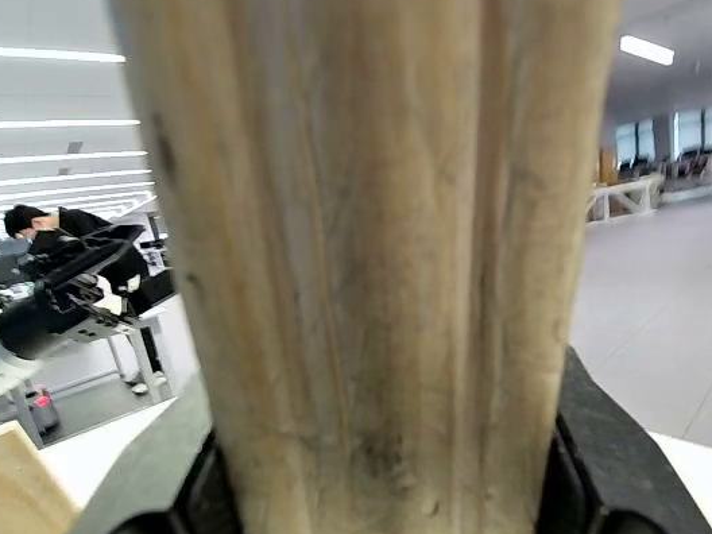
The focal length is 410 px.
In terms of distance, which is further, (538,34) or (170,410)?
(170,410)

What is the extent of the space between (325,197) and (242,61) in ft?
0.06

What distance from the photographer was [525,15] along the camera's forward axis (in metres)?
0.05

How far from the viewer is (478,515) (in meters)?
0.06

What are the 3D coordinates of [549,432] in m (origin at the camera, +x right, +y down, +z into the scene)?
(0.028, 0.024, 0.056)

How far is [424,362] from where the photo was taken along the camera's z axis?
56 mm

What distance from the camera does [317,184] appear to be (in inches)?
2.17

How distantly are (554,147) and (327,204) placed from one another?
0.099 ft

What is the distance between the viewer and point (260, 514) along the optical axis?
0.06 metres

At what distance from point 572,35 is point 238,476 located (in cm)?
7.4

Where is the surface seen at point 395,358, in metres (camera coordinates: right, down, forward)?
(0.006, 0.013, 0.056)

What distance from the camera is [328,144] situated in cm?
5.4

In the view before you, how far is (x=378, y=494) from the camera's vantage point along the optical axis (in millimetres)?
59

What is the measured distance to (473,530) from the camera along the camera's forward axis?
6.0 centimetres

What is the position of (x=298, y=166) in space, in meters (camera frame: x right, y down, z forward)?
(-0.007, -0.013, 0.055)

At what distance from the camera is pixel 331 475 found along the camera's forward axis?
0.195 feet

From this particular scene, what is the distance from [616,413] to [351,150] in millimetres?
57
